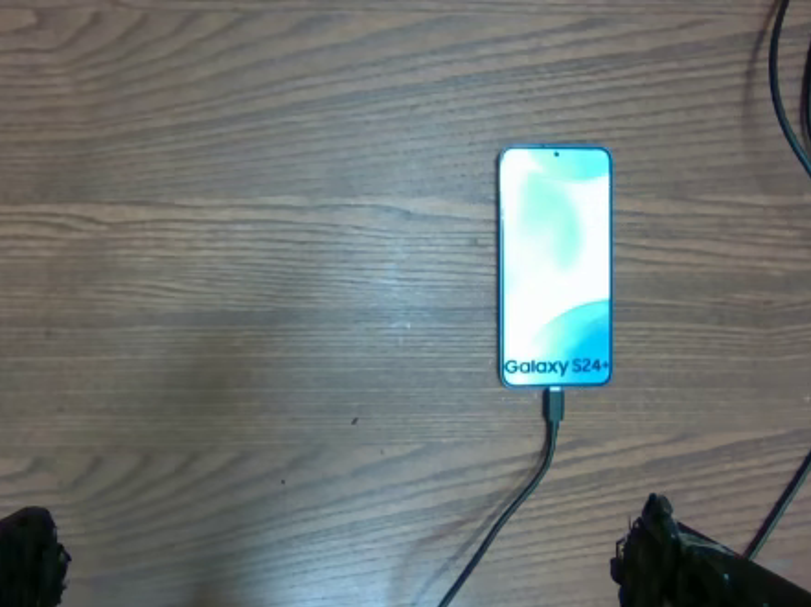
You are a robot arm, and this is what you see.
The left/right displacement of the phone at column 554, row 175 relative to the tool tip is 13.2cm right.
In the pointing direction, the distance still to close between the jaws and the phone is 32.6cm.
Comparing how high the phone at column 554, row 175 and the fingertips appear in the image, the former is higher.
